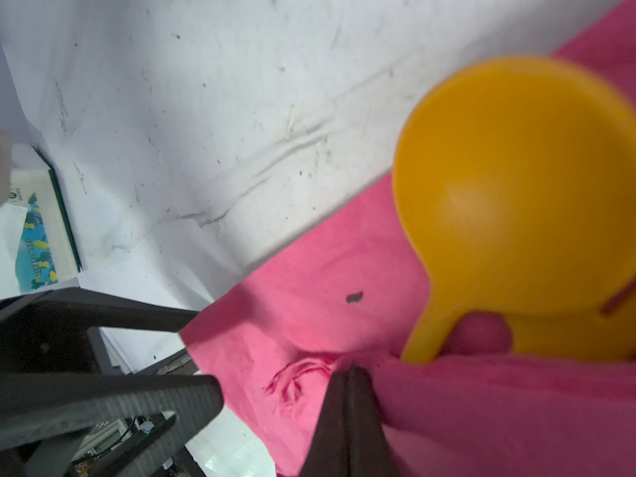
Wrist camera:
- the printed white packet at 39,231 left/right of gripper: left
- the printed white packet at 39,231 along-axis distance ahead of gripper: 21.2 cm
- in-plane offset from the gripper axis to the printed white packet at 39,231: left by 34.3 cm, then down by 4.9 cm
